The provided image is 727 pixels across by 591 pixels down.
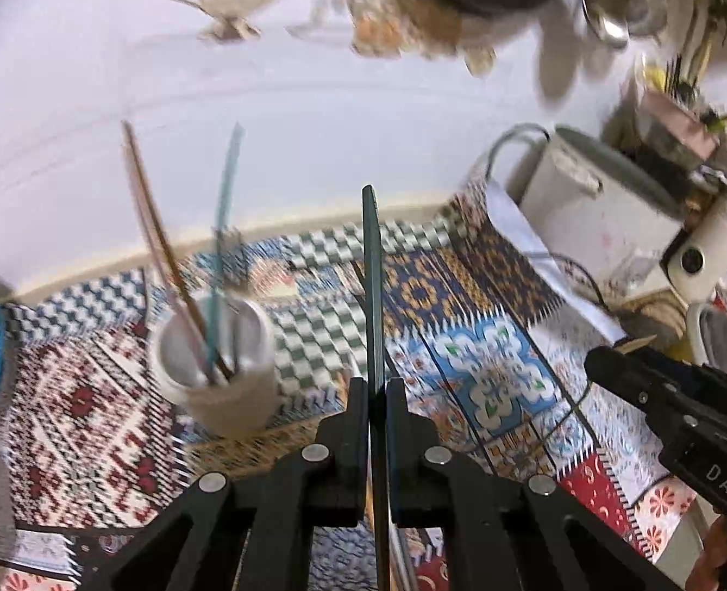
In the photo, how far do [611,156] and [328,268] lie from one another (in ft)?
1.664

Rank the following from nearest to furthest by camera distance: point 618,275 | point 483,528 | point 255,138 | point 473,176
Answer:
point 483,528, point 255,138, point 618,275, point 473,176

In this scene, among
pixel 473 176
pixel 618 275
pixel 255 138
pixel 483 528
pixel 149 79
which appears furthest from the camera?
pixel 473 176

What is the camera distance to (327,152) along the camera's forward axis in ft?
1.141

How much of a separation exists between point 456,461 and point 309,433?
210 mm

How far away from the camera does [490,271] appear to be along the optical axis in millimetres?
416

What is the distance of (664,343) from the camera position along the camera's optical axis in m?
0.362

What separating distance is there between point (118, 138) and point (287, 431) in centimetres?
31.4

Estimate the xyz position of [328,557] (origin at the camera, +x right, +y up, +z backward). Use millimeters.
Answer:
(-29, -195, -193)

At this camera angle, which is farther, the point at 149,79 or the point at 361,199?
the point at 361,199

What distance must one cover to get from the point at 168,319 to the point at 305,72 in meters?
0.252

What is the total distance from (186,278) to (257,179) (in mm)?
135

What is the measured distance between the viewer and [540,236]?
422 millimetres

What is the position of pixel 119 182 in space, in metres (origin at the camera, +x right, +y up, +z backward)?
(-0.248, 0.116, -0.258)

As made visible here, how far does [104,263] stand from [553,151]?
562 mm

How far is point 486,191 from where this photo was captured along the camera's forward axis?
0.375 meters

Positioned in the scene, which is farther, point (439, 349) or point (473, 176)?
point (473, 176)

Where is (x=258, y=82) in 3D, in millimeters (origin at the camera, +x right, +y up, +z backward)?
(-100, 200, -256)

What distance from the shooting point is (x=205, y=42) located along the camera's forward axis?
0.666 ft

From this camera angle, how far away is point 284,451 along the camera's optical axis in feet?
0.809

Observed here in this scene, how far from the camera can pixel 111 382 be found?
0.251 meters

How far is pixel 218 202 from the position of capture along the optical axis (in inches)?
13.19
